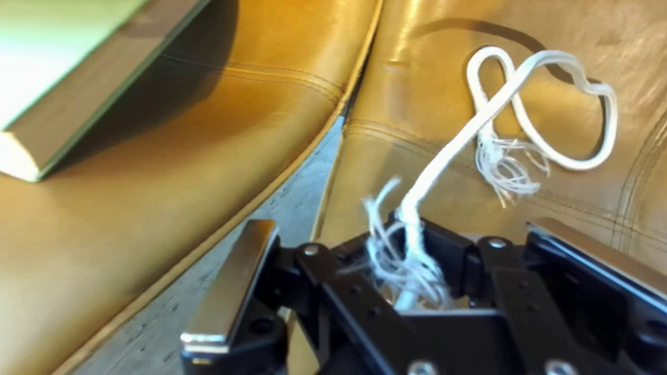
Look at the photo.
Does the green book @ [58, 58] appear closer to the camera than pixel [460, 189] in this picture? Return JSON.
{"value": true}

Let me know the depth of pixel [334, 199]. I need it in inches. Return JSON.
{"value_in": 10.2}

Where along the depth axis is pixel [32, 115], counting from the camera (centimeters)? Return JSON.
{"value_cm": 18.8}

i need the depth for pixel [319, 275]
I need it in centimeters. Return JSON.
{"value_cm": 10.9}

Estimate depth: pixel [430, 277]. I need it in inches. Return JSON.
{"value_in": 5.5}

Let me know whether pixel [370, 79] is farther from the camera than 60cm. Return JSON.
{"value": false}

